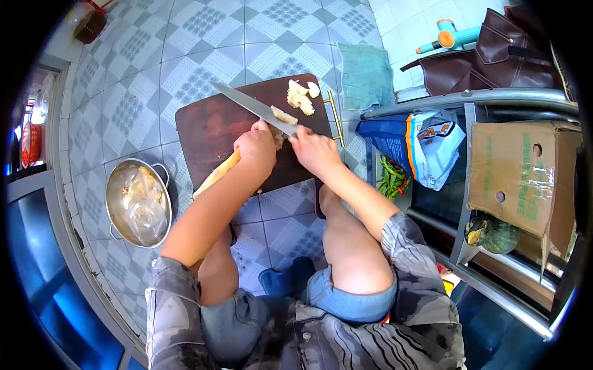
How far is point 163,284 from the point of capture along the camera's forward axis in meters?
0.158

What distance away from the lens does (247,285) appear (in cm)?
66.5

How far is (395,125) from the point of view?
1.415 feet

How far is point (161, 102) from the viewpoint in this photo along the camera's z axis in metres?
0.458

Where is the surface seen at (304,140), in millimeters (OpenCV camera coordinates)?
(9, -101, 377)

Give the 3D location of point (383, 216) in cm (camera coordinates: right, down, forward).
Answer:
(14.6, 4.5, 30.8)

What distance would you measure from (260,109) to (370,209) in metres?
0.308

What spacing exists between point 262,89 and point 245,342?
18.94 inches

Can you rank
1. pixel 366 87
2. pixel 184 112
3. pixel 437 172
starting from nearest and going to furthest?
pixel 184 112 < pixel 437 172 < pixel 366 87

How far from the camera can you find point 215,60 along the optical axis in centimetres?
47.1

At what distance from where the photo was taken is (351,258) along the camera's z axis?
0.896ft

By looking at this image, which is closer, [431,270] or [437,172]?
[431,270]

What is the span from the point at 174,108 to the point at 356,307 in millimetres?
687

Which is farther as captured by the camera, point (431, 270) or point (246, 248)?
point (246, 248)

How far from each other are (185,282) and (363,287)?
22.7 centimetres

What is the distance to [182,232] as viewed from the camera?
0.670 ft

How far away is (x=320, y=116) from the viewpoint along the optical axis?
0.431m

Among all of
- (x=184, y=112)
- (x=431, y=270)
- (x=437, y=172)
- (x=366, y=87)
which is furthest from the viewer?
(x=366, y=87)

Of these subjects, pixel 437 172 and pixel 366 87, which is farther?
pixel 366 87

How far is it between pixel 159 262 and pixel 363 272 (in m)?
0.272

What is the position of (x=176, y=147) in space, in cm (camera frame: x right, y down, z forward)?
(-39.5, -13.9, 50.5)

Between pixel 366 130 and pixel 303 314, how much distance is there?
0.487 metres

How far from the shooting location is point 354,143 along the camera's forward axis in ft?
2.130
